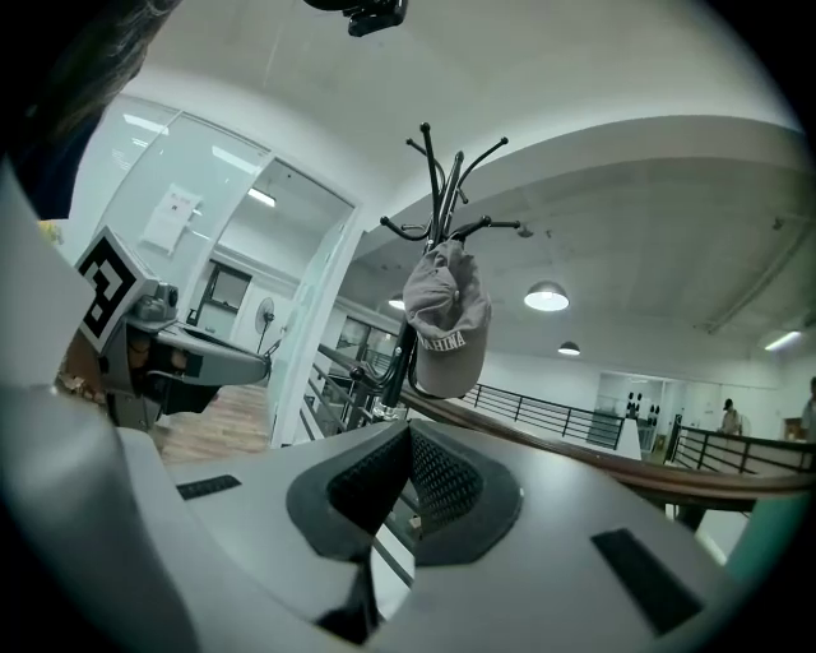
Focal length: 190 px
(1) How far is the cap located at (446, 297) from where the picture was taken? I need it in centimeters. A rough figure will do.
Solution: 27 cm.
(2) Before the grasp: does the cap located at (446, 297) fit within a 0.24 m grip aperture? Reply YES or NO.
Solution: YES.
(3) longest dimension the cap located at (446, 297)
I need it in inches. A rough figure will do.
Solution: 10 in.
